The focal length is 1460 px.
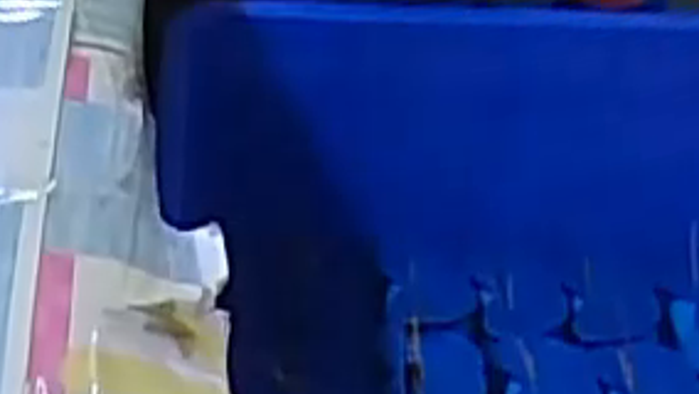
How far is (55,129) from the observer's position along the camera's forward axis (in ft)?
1.83

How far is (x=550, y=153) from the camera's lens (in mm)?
955

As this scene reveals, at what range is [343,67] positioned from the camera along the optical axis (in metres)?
0.94

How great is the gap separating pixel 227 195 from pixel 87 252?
0.43 meters

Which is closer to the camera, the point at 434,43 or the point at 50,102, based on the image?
the point at 50,102

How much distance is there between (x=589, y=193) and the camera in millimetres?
962

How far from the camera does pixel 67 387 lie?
0.47 meters

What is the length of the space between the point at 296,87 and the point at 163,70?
8.5 cm

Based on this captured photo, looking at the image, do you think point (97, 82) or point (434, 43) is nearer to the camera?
point (97, 82)

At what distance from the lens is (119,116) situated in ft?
1.93

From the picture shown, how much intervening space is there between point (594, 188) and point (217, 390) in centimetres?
51.7

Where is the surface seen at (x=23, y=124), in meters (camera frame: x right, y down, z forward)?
(-0.129, -0.028, 0.566)

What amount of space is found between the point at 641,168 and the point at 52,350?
22.23 inches

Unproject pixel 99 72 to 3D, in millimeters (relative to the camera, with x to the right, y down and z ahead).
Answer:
(-107, -53, 619)

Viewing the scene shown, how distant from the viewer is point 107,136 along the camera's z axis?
22.35 inches

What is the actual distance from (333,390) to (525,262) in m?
0.16

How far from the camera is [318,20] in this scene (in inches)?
36.83

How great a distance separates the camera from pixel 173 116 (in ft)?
3.00

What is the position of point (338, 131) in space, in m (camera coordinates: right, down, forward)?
(-0.007, -0.042, 0.942)

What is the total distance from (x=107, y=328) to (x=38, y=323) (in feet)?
0.08
